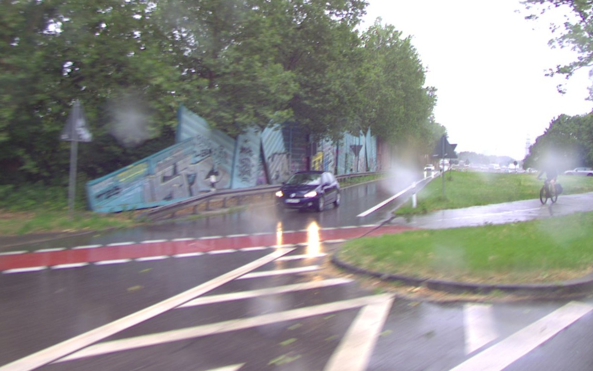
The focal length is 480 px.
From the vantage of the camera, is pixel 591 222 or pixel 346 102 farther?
pixel 346 102

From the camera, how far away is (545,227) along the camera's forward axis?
39.7ft

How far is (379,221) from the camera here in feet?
47.7

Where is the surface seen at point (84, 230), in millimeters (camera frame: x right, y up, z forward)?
(-5112, -1055, 11303)

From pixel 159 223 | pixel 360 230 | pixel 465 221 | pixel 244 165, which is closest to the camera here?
pixel 360 230

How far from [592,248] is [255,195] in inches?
692

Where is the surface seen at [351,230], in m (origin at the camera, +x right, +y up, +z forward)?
(1.37, -1.07, 12.36)

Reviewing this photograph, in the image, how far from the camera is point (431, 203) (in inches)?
758

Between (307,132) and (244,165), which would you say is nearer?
(244,165)

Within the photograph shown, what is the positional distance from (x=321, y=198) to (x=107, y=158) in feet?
25.9

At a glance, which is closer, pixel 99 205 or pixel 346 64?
pixel 99 205

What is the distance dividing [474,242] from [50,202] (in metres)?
11.6

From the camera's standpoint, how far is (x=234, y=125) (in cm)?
2170

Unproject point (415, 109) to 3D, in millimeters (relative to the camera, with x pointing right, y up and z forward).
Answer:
(17551, 10826, 72618)

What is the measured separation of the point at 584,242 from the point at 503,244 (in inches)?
46.6

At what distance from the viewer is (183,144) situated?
17824 millimetres

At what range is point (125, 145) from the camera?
17.8 m

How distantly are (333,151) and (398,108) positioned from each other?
20.8 m

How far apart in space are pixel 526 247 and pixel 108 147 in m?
13.9

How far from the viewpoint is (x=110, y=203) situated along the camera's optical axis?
14.1 meters

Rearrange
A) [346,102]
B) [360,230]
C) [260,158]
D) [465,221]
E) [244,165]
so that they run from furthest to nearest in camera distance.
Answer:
[346,102]
[260,158]
[244,165]
[465,221]
[360,230]

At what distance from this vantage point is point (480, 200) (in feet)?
70.4

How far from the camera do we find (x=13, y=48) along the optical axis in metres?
13.0
